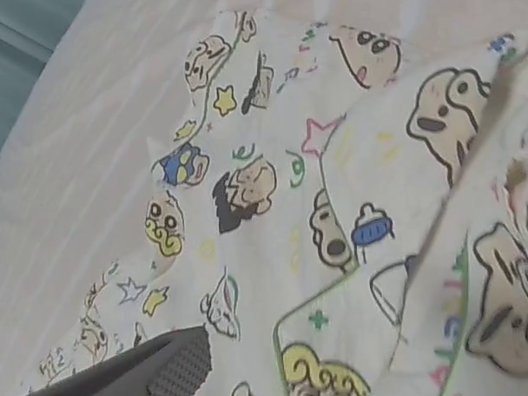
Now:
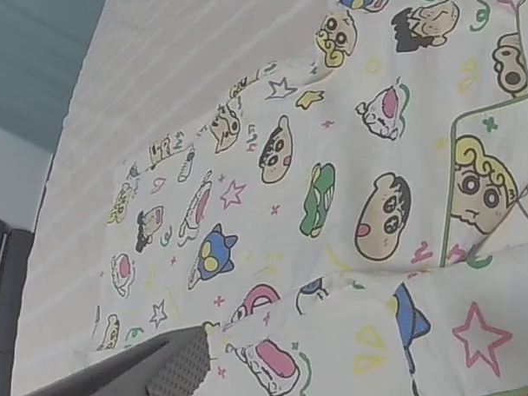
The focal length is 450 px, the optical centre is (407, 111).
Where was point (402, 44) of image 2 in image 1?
[223, 222]
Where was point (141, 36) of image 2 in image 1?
[20, 231]
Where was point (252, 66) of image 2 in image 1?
[100, 267]
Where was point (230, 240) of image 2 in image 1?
out of view
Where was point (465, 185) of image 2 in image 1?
out of view
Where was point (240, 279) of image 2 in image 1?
out of view
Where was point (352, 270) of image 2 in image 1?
out of view
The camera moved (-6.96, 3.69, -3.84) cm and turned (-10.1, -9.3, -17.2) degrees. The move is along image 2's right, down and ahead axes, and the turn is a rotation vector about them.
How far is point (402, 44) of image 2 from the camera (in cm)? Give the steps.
Match in image 1: (223, 222)
Lens distortion: too large to triangulate
Depth by eye: about 30.4 cm
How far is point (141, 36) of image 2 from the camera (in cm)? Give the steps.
Match in image 1: (20, 231)
Lens distortion: too large to triangulate
Depth by eye: about 72.7 cm
